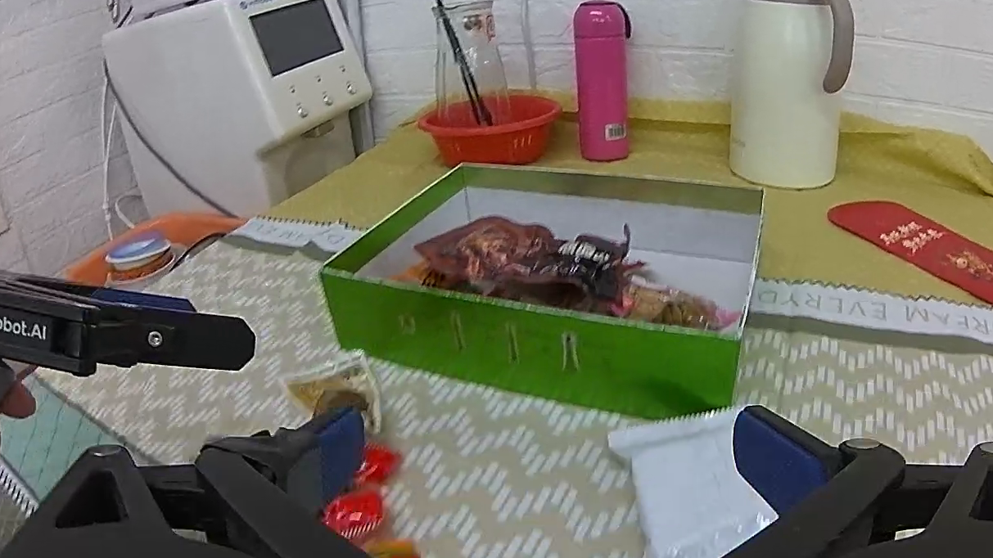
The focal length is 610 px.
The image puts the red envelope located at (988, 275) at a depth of 44.9 centimetres.
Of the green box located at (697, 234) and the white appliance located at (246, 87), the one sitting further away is the white appliance.
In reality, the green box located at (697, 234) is 31.6 centimetres wide.
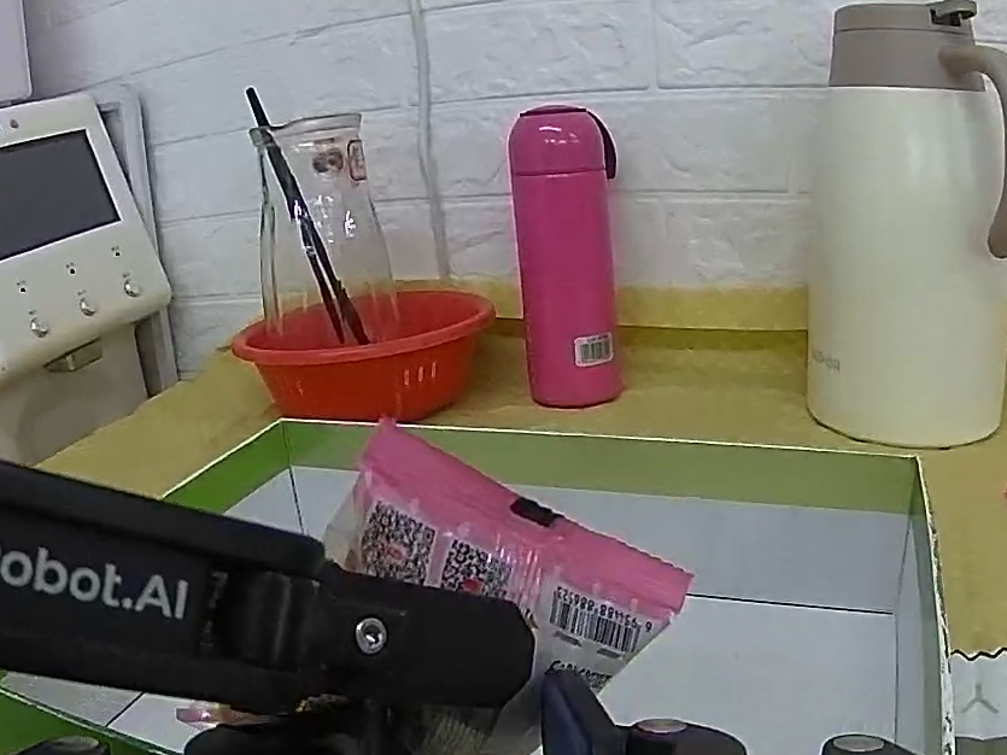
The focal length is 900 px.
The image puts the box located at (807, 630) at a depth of 33.1 centimetres.
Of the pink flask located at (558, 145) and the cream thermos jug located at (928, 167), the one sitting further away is the pink flask.
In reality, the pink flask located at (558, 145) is 6.4 centimetres wide.
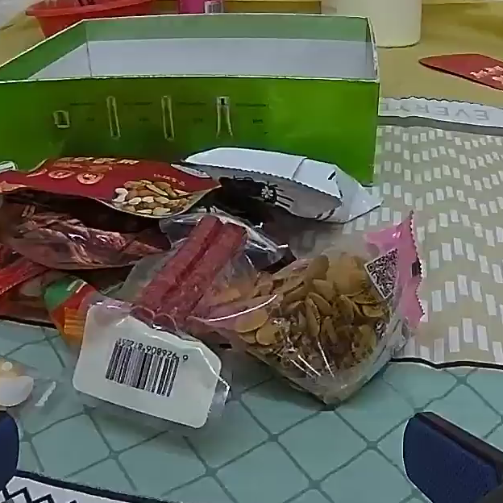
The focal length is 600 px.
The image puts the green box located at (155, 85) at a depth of 36.5 centimetres.
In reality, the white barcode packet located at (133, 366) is 3.0 centimetres wide.
